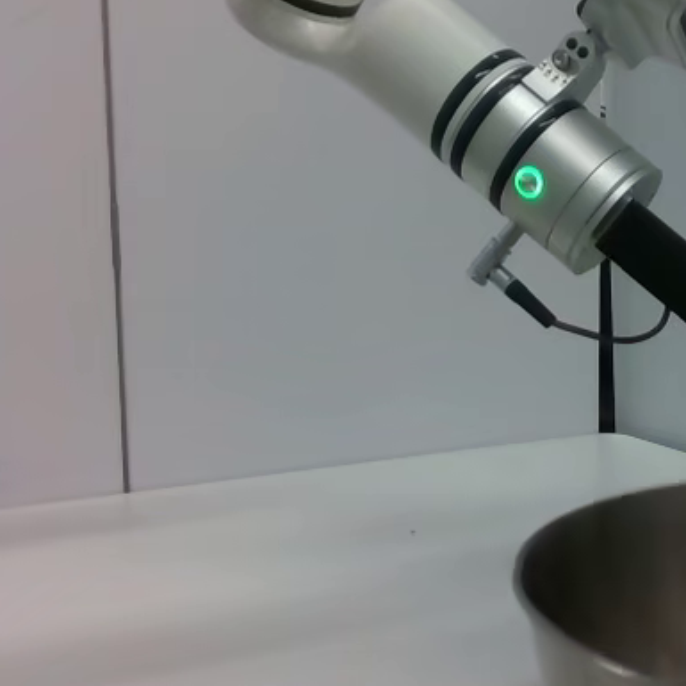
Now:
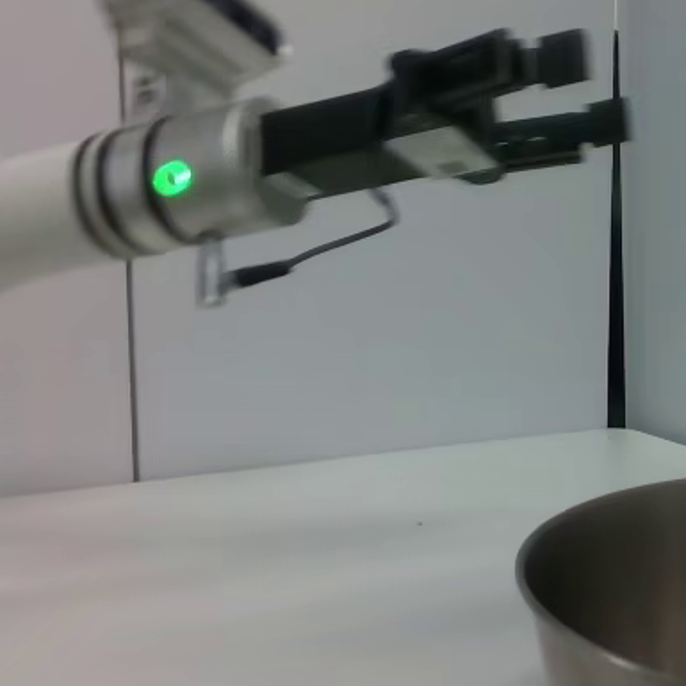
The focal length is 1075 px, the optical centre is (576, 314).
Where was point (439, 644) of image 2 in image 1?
[437, 651]
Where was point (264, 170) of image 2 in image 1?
moved
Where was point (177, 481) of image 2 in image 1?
[167, 492]
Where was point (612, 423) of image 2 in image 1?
[601, 428]
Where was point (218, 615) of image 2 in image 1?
[214, 626]
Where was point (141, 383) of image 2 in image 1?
[131, 394]
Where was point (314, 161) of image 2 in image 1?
moved
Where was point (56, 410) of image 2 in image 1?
[45, 422]
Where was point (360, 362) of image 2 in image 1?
[350, 370]
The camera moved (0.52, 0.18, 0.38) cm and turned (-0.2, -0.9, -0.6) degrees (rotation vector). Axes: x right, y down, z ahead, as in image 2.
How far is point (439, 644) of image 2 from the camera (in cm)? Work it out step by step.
Same point in image 1: (437, 651)
Lens distortion: small
Corrected for the turn = (437, 651) rotated by (0.2, 0.9, 0.6) degrees = (451, 645)
Shift in x = 451 - 439 = 12 px
Pixels from centre = 451 - 576 = -125 px
Depth = (focal length × move right - pixels from centre × move ahead) / shift = (1075 × 0.52 - (-125) × 0.38) / 12 = (559 - (-47.5)) / 12 = 606.5 / 12 = 50.5 cm
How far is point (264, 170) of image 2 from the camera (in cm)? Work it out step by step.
Same point in image 1: it moved, so can't triangulate
Depth by eye ≈ 49.1 cm
